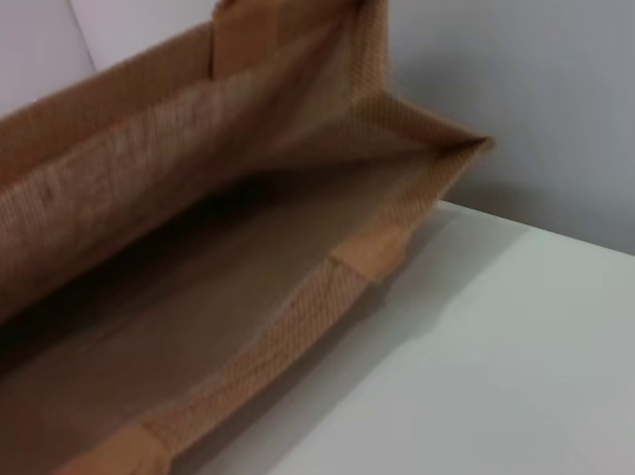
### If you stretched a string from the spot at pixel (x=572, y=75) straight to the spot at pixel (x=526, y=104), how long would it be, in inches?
About 1.4 inches

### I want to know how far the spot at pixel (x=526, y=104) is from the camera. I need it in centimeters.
About 42.1 centimeters

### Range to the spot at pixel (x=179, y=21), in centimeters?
About 69.5 centimeters

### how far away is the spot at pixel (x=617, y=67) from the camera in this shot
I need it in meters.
About 0.371 meters

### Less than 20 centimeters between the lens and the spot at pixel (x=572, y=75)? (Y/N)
N

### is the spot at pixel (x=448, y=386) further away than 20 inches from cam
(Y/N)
N

